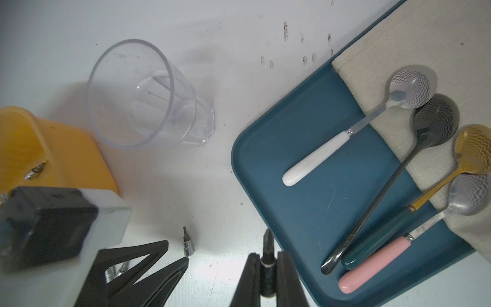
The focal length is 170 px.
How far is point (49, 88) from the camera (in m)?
0.276
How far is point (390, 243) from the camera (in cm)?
17.6
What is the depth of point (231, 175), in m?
0.216
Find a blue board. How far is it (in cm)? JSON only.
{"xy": [309, 212], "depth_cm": 19.7}
